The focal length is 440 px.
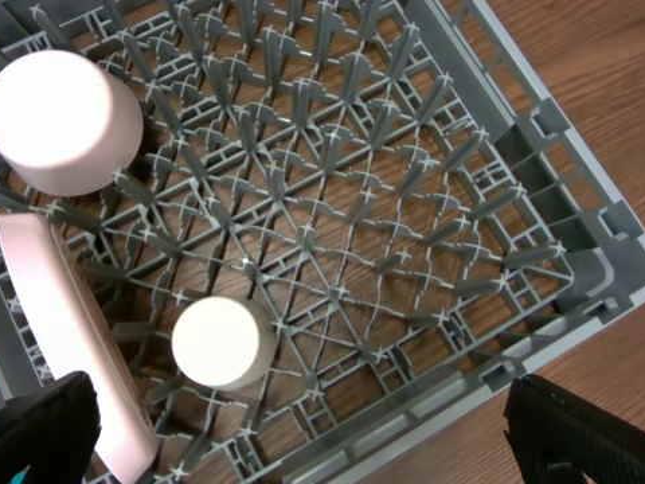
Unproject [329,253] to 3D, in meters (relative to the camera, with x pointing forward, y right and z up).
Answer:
(0.401, 0.006, -0.010)

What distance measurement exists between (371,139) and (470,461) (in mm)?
303

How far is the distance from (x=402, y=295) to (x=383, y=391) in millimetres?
86

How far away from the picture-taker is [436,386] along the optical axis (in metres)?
0.342

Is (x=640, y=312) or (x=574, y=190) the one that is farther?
(x=640, y=312)

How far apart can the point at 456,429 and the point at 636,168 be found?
315mm

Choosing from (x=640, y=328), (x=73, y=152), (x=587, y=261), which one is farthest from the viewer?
(x=640, y=328)

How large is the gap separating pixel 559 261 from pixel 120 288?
0.398 m

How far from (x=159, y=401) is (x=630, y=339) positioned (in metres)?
0.428

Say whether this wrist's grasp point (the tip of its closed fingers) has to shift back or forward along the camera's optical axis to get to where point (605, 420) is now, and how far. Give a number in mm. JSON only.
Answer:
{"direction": "back", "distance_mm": 22}

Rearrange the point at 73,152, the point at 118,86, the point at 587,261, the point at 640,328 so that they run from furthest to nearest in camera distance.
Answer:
the point at 640,328 → the point at 587,261 → the point at 118,86 → the point at 73,152

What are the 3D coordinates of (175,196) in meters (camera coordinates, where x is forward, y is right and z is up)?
(0.401, -0.138, 0.042)

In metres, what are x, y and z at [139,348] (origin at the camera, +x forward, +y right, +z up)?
(0.380, -0.163, -0.095)

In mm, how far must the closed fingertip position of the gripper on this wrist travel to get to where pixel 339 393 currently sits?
304

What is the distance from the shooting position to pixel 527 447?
0.297 ft

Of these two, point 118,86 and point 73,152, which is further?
point 118,86

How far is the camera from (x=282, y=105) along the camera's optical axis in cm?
43.1

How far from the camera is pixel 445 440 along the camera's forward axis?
39.0 centimetres

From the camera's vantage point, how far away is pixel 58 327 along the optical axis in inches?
7.68

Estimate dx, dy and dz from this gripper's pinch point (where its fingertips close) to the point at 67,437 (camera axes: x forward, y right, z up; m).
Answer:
(-0.013, -0.045, -0.004)

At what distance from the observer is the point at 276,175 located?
384mm

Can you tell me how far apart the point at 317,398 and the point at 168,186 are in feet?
0.775

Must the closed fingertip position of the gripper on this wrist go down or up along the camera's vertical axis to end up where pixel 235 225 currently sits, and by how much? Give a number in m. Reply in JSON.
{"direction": "up", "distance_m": 0.050}

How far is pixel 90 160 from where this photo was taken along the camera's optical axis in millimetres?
328

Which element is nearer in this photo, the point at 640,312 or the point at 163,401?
the point at 163,401

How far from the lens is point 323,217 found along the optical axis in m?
0.409

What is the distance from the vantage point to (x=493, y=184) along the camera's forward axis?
0.417 meters
